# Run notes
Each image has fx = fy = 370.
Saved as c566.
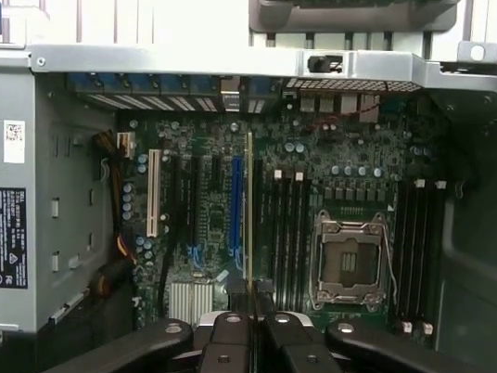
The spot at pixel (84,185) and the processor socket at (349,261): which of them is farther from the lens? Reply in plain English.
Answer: Probably the processor socket at (349,261).
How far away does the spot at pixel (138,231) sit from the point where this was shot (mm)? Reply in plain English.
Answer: Around 366 mm.
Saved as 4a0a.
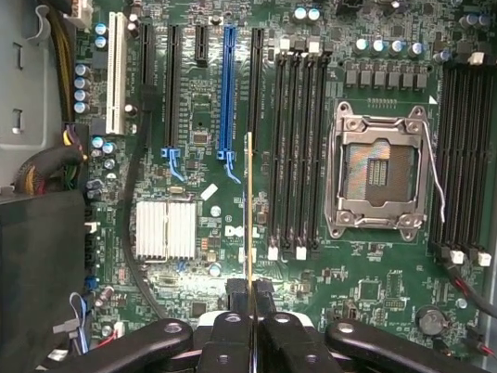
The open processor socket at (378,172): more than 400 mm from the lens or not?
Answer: No
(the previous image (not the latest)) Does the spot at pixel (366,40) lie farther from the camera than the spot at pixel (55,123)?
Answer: Yes
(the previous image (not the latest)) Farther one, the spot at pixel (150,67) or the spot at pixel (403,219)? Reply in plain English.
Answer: It's the spot at pixel (403,219).
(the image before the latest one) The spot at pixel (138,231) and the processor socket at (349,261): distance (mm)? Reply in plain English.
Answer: Roughly 215 mm.
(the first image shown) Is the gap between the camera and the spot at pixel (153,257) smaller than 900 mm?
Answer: Yes
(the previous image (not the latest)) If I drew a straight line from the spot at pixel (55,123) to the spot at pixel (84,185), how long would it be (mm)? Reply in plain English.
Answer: Roughly 65 mm in a straight line.
